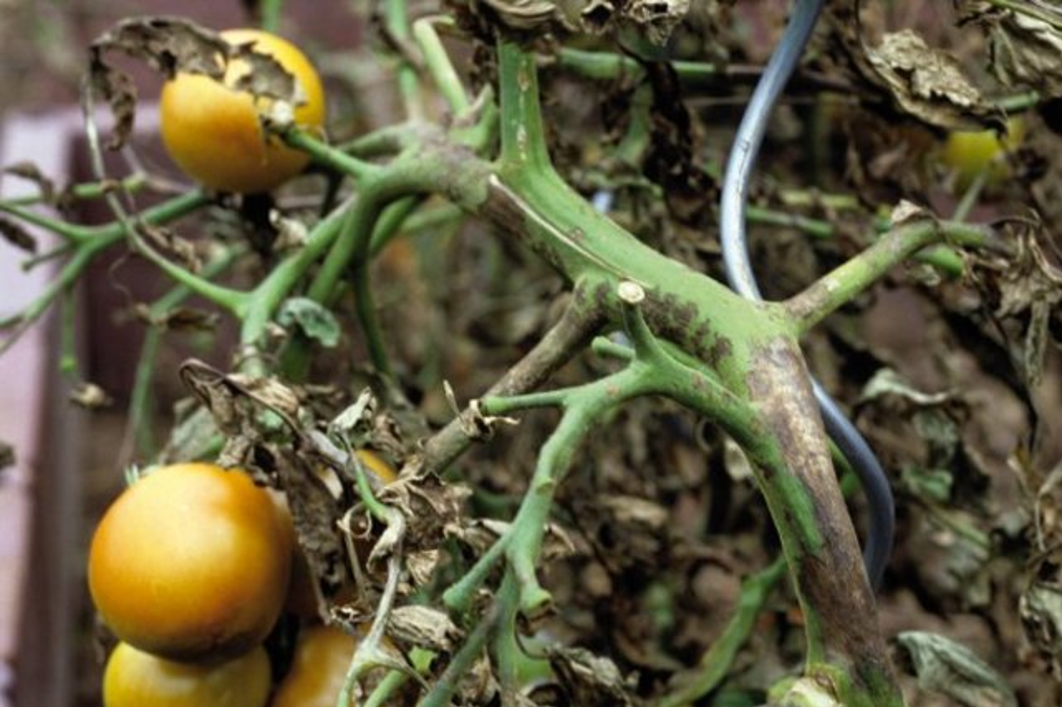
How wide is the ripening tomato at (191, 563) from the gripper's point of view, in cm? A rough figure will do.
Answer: 5 centimetres
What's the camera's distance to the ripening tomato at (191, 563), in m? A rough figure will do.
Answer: 0.66 metres
